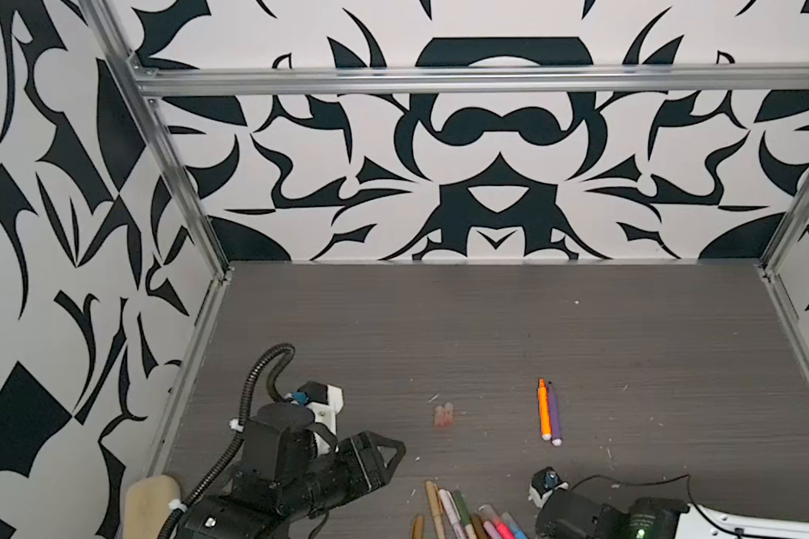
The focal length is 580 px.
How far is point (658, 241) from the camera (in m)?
1.24
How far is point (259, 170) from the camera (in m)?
1.10
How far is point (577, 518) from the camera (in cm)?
62.2
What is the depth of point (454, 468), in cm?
94.6
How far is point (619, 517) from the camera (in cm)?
63.8
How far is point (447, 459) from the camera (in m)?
0.96
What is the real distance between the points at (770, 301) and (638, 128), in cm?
46.8
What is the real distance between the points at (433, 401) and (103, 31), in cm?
76.4
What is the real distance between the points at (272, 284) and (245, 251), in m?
0.09
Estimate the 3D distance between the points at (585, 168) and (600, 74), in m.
0.19
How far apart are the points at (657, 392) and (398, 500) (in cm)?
48.7
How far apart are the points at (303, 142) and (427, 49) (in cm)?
28.4
